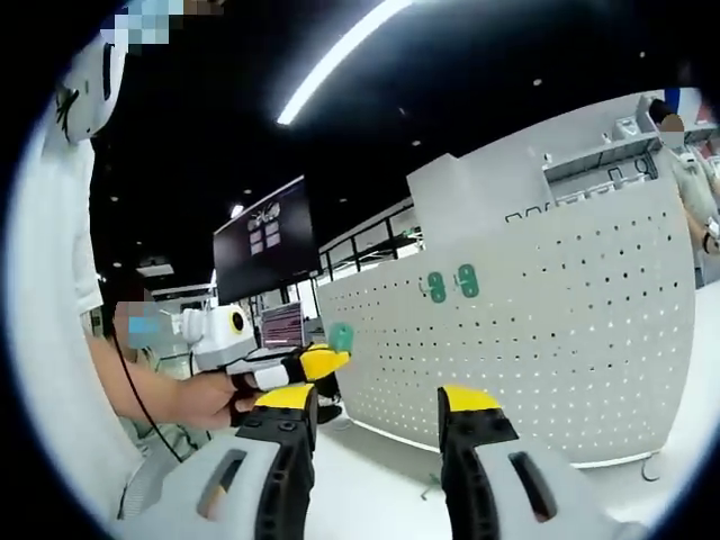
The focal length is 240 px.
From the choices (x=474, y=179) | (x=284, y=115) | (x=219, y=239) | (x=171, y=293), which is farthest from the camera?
(x=171, y=293)

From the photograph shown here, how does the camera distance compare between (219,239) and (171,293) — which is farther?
(171,293)

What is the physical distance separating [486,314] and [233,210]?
3.670 meters

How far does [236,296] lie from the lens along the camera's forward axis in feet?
2.862

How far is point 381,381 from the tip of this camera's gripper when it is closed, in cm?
35.2

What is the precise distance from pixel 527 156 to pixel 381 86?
1.735m

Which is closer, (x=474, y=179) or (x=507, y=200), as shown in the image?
(x=507, y=200)

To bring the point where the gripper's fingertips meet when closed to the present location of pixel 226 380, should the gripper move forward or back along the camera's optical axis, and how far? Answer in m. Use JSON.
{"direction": "forward", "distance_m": 0.088}

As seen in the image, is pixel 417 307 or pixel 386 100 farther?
pixel 386 100

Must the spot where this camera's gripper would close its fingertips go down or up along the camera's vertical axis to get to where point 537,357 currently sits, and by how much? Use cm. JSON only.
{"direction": "down", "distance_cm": 4.4}

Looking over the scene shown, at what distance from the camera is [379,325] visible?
16.99 inches

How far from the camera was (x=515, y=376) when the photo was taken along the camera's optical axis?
254 mm

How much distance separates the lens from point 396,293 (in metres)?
0.392

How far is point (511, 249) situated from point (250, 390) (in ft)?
1.156

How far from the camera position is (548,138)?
1.774 m

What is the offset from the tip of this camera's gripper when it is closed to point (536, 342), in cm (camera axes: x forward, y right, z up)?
(10.6, 18.6, -2.5)

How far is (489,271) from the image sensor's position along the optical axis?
0.275 meters

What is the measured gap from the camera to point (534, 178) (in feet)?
6.616

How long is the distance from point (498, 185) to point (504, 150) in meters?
0.456

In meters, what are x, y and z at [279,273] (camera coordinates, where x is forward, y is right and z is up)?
(0.776, -0.324, 0.010)

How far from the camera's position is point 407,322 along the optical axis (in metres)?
0.381

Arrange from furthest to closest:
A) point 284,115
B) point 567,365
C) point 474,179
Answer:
point 474,179 → point 284,115 → point 567,365

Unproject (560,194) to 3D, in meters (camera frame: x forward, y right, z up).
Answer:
(1.780, 1.920, 0.853)

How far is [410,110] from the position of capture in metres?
2.035

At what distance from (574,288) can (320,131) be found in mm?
2603

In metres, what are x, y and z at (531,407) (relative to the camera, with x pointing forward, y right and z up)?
(0.233, 0.213, -0.177)

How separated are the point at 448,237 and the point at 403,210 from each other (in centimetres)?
135.4
